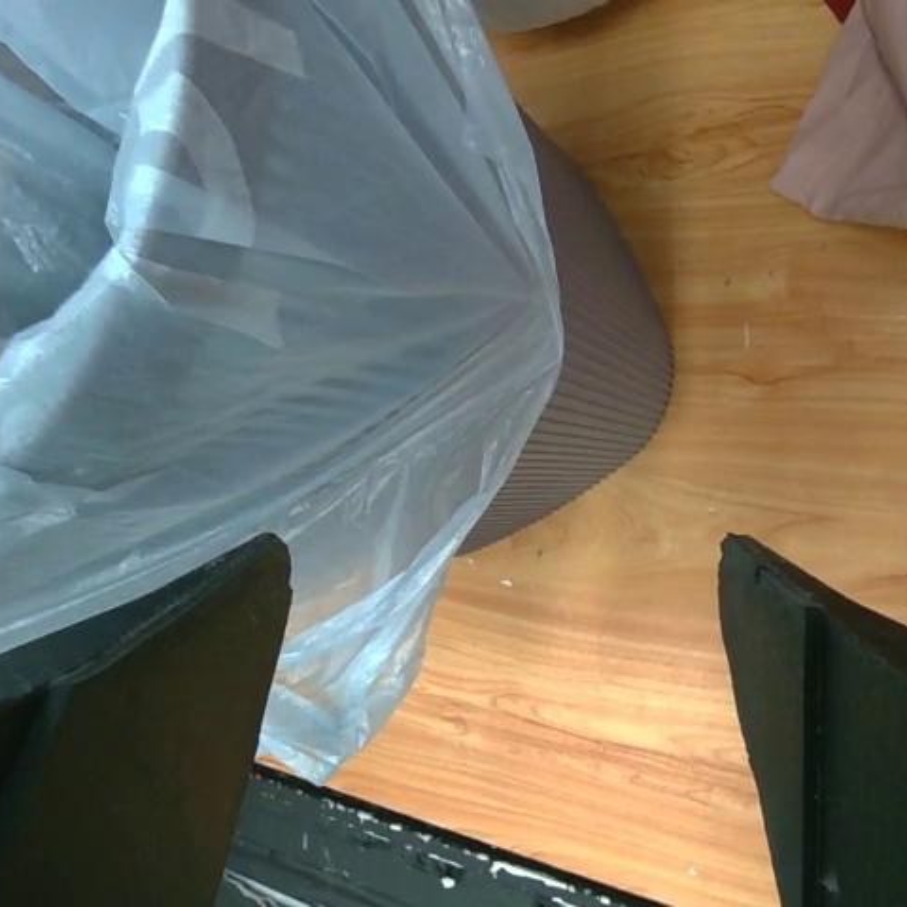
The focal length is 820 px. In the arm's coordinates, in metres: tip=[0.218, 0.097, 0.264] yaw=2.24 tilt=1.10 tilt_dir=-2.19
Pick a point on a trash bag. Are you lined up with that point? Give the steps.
Trash bag: pixel (150, 329)
Spot straight below the gripper: (789, 570)
Error right in the image ≈ -0.041 m
Error up in the image ≈ 0.036 m
Image right, in the arm's axes = (cos(yaw), sin(yaw)) = (cos(2.24), sin(2.24)) = (-0.620, 0.784)
Image up, in the arm's axes = (-sin(yaw), cos(yaw)) = (-0.784, -0.620)
Move = error right × image right + error up × image up = -0.041 × (-0.620, 0.784) + 0.036 × (-0.784, -0.620) = (-0.003, -0.054) m
New position = tip + move = (0.218, 0.097) + (-0.003, -0.054) = (0.215, 0.043) m
Length of the move = √((-0.003)² + (-0.054)²) = 0.054 m
Lined up (within 0.02 m)? 0.054 ≥ 0.02, so no
